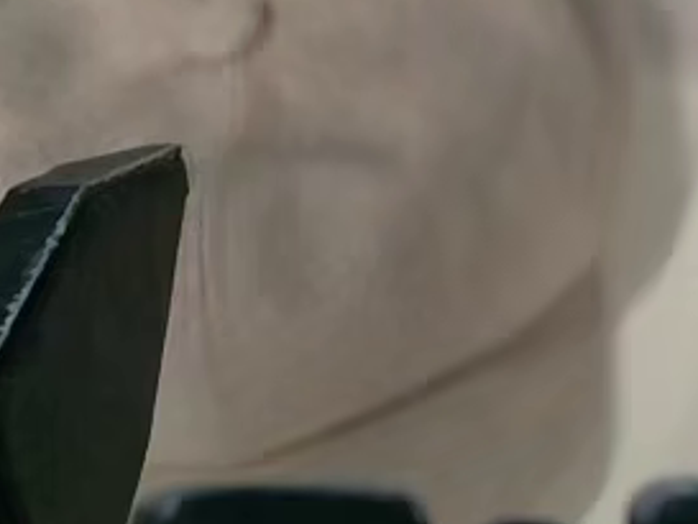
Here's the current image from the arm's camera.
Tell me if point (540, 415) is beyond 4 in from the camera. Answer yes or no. Yes.
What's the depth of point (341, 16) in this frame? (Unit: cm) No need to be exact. It's about 25 cm away.
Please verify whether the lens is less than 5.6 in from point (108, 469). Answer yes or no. Yes.
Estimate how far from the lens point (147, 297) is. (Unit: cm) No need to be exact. The depth is 9 cm.
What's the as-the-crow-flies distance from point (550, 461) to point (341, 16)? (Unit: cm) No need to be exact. Straight line: 12 cm.
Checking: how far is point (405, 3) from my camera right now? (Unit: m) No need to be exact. Depth: 0.25 m.
